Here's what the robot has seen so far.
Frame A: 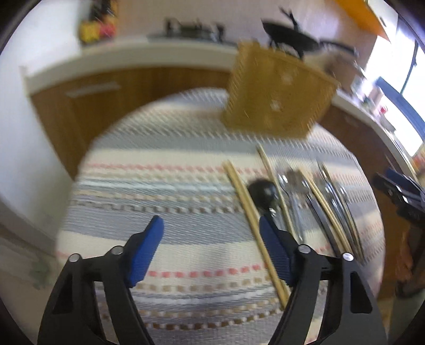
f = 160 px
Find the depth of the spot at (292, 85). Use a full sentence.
The photo places the spot at (292, 85) at a depth of 7.8 inches.
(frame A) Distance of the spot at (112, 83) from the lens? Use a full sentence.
Looking through the camera, the spot at (112, 83) is about 10.7 inches away.
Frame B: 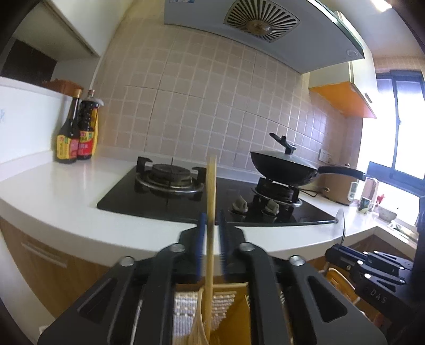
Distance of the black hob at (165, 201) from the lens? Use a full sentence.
In camera coordinates, the black hob at (165, 201) has a depth of 13.9 inches.
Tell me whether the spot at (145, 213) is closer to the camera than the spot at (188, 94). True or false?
true
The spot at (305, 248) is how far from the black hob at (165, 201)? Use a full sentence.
Taking depth into account, the black hob at (165, 201) and the spot at (305, 248) are 12.8 inches apart.
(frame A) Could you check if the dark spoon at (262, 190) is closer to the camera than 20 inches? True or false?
true
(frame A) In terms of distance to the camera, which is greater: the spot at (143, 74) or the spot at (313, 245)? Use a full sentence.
Comparing the spot at (143, 74) with the spot at (313, 245), the object at greater depth is the spot at (143, 74).
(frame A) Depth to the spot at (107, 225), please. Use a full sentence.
The distance from the camera to the spot at (107, 225) is 5.8 inches.
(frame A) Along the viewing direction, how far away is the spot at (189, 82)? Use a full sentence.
Seen from the camera, the spot at (189, 82) lies at a depth of 13.1 inches.
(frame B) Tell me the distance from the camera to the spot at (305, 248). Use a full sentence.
The spot at (305, 248) has a depth from the camera of 11.0 inches.
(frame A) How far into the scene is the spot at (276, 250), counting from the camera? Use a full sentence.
Seen from the camera, the spot at (276, 250) lies at a depth of 3.2 inches.
